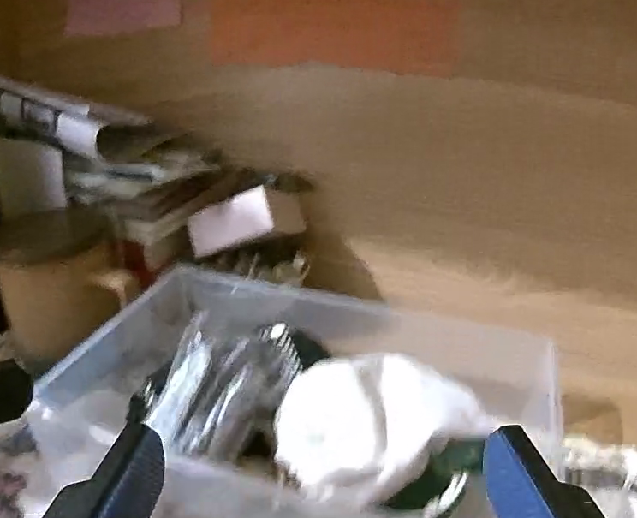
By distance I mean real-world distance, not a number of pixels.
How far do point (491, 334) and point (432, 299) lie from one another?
136 millimetres

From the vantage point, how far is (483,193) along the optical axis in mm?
393

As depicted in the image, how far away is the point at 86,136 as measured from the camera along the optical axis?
1.137 ft

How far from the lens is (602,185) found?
35.4 cm

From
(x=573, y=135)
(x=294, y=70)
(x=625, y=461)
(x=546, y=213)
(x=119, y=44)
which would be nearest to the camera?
(x=625, y=461)

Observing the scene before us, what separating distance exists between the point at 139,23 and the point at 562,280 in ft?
1.42

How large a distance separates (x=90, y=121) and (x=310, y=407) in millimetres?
251

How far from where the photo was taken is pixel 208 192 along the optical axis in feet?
1.28

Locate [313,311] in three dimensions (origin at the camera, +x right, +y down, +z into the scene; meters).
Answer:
(-0.003, 0.033, 0.338)

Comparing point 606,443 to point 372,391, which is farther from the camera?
point 606,443

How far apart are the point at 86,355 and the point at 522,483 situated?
245mm

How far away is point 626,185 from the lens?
0.35 m

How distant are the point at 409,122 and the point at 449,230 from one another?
9.2cm

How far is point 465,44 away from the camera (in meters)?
0.36

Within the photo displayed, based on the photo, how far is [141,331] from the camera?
0.32 m

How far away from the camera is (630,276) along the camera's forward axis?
36.8cm

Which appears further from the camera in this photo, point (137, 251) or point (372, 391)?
point (137, 251)

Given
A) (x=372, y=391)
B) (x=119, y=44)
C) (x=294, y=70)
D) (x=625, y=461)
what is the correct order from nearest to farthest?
1. (x=372, y=391)
2. (x=625, y=461)
3. (x=294, y=70)
4. (x=119, y=44)

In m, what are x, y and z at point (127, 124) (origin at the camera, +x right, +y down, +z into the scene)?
(-0.147, -0.106, 0.384)

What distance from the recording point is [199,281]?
1.174ft

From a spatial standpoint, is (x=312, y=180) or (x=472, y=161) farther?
(x=312, y=180)

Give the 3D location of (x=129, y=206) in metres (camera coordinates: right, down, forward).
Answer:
(-0.139, -0.040, 0.375)

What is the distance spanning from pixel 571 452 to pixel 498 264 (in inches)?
6.48
